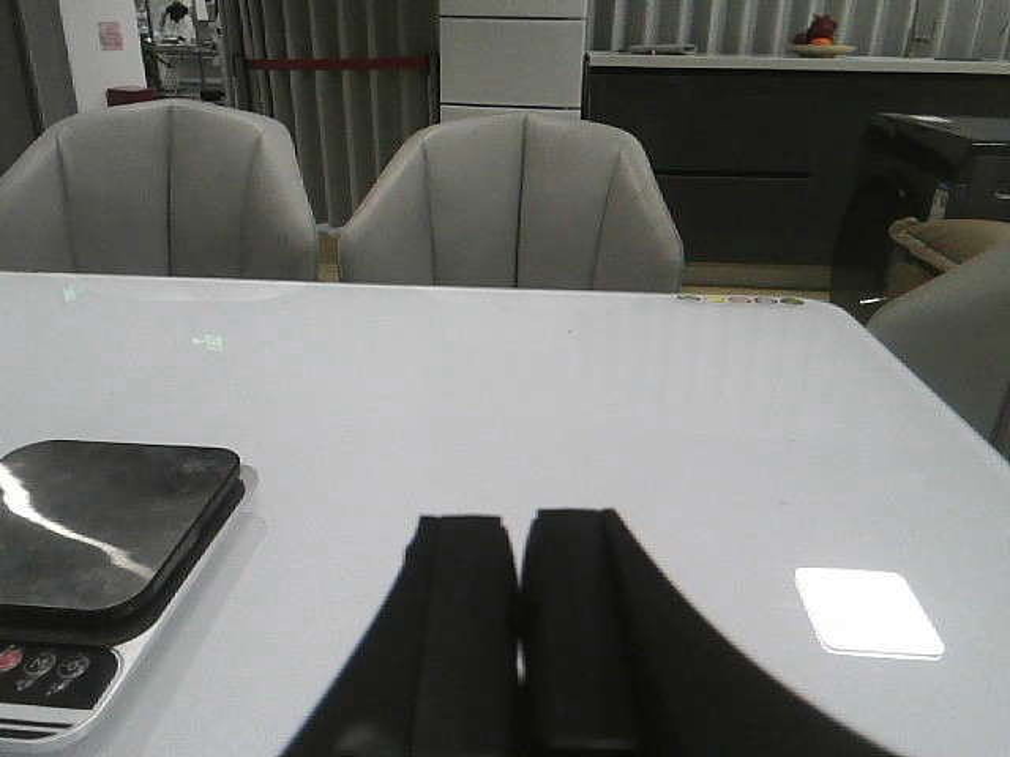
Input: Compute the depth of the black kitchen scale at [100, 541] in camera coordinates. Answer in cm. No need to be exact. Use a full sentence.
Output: From where the picture was taken, the black kitchen scale at [100, 541] is about 38 centimetres away.
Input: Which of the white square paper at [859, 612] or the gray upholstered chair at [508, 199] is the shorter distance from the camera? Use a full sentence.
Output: Looking at the white square paper at [859, 612] and the gray upholstered chair at [508, 199], the camera sits closer to the white square paper.
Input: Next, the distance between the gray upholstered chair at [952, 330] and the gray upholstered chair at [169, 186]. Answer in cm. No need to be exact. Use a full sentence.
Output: Measured in 3D, the distance from the gray upholstered chair at [952, 330] to the gray upholstered chair at [169, 186] is 105 centimetres.
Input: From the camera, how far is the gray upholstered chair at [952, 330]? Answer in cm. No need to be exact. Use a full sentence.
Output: The gray upholstered chair at [952, 330] has a depth from the camera of 73 centimetres.
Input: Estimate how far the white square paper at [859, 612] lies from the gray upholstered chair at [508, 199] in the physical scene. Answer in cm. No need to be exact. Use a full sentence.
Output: The vector from the gray upholstered chair at [508, 199] to the white square paper at [859, 612] has a length of 86 centimetres.
